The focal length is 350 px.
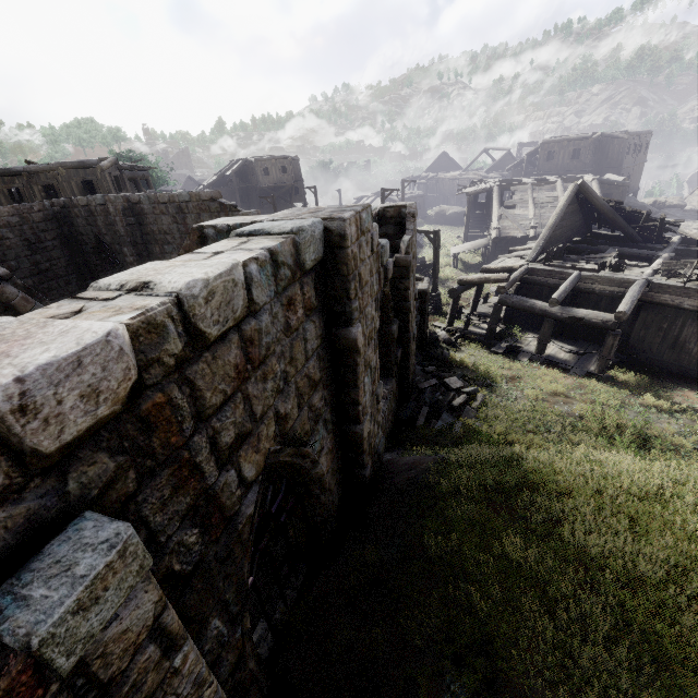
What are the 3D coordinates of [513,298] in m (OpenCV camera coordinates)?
(7.22, -2.23, 15.35)

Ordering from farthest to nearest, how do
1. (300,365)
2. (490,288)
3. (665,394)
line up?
(490,288) → (665,394) → (300,365)

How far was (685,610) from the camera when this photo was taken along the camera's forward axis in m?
3.23

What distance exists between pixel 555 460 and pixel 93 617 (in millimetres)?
5724

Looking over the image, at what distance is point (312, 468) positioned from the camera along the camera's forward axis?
457 centimetres

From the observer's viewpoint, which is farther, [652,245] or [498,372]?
[652,245]

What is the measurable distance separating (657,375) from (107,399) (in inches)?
718

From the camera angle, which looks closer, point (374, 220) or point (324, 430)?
point (324, 430)

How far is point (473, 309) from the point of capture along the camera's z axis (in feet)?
64.7

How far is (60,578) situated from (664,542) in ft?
17.0

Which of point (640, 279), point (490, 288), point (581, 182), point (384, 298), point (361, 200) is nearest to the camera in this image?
point (384, 298)

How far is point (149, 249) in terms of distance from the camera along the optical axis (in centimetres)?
1802

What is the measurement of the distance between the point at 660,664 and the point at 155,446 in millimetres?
4271

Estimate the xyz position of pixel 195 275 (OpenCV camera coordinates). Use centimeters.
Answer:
(-99, -47, 224)

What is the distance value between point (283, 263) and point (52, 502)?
7.96 feet

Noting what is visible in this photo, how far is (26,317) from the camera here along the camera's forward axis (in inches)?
73.0

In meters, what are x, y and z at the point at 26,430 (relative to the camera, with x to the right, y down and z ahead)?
(-1.24, 0.31, 1.35)

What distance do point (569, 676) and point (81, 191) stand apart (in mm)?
29990

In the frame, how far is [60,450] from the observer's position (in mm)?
1464

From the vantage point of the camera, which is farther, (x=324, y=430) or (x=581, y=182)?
(x=581, y=182)

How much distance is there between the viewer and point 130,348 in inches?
68.9

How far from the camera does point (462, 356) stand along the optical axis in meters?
16.0

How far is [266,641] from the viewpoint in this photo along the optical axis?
4566 mm
